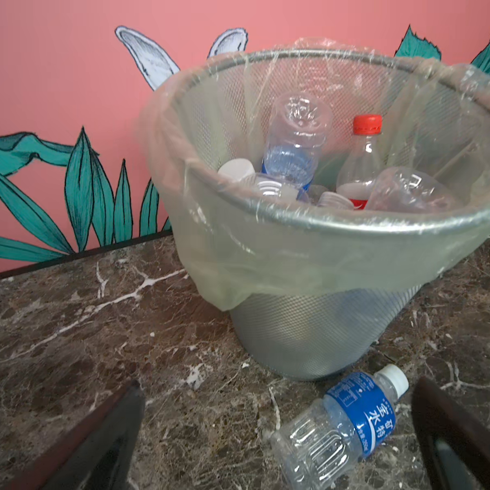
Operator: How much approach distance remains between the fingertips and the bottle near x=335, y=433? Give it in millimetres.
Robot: ~94 mm
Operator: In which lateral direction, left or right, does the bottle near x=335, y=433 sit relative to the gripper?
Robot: Right
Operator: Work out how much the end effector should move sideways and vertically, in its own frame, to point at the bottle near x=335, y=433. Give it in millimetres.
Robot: Right 61 mm, then down 188 mm
